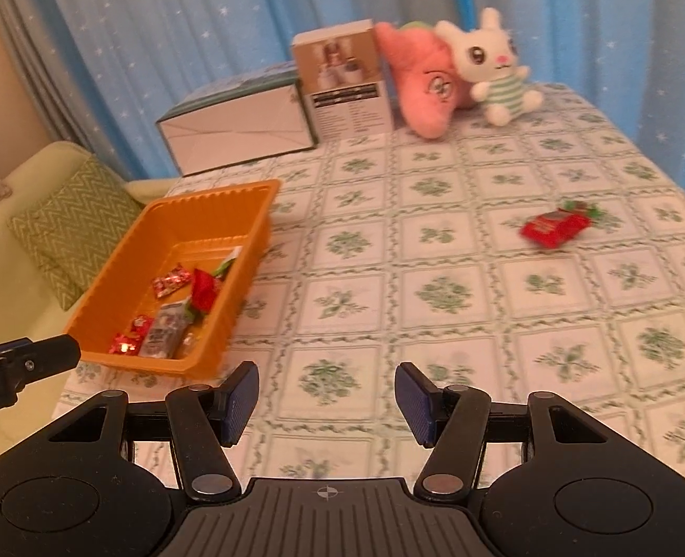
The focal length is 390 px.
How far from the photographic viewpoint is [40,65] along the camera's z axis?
98.0 centimetres

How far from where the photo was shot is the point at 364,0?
2.320 feet

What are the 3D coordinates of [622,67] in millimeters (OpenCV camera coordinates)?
(624, -460, 610)

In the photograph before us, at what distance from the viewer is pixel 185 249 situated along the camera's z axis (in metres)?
0.523

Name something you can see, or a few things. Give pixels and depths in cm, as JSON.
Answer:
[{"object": "pink plush", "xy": [425, 80], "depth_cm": 56.2}, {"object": "orange tray", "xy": [128, 270], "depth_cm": 45.3}, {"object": "red packet", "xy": [204, 294], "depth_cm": 36.9}, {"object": "white rabbit plush", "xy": [494, 65], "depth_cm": 50.3}, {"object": "smaller upright box", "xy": [346, 80], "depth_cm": 57.2}, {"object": "long white box", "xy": [236, 128], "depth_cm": 62.5}]

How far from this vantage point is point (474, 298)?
0.351 metres

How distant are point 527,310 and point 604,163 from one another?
0.292 metres

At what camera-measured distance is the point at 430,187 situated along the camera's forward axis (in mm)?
479

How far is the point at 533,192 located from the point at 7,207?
1.434 meters

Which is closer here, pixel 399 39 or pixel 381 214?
pixel 381 214

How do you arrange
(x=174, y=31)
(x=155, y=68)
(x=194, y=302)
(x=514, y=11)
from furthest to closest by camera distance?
(x=155, y=68) > (x=174, y=31) > (x=514, y=11) > (x=194, y=302)

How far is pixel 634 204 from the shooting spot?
378 mm

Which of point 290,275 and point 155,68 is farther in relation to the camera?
point 155,68

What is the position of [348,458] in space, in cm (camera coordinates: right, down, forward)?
(0.5, 13.5, 27.5)

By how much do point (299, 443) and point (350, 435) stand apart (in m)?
0.041

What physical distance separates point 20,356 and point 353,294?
0.998 feet

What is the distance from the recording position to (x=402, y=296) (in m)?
0.376

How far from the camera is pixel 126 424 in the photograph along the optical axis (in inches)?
2.90
